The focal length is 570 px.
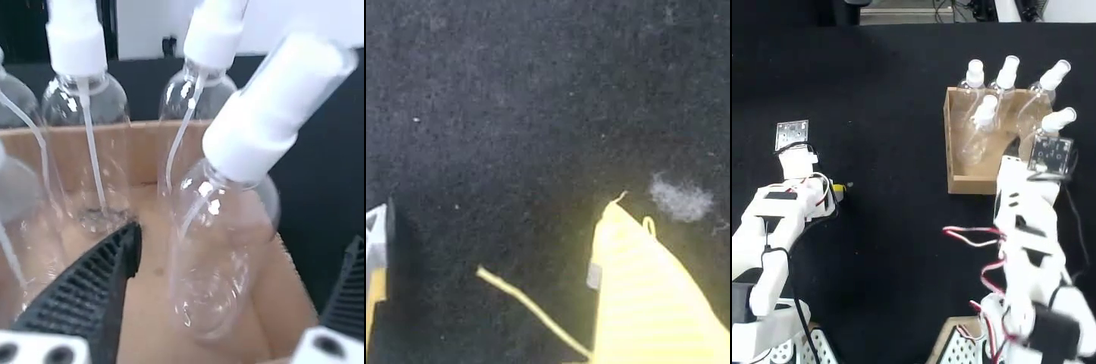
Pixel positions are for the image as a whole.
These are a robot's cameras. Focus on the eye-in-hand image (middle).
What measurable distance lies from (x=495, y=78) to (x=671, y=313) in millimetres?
56

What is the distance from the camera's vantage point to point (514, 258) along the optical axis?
0.406 feet

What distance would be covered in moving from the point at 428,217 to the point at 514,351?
3.4cm

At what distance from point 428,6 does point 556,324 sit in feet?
0.24

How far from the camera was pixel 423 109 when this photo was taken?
116mm

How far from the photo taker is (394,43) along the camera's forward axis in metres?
0.11

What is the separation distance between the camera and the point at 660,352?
8.9 centimetres

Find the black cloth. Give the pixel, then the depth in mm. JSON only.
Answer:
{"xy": [445, 13], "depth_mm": 115}

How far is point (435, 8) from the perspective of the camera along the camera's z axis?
0.11m

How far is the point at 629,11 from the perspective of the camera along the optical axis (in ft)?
0.41

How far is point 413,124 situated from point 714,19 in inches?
2.67

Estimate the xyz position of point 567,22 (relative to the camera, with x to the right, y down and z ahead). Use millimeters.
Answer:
(4, -34, 121)

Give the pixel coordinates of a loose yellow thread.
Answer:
[532,308]

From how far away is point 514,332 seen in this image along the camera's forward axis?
0.12 m

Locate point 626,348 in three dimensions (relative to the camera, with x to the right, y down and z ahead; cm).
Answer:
(1.1, 2.4, 9.0)

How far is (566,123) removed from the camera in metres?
0.12
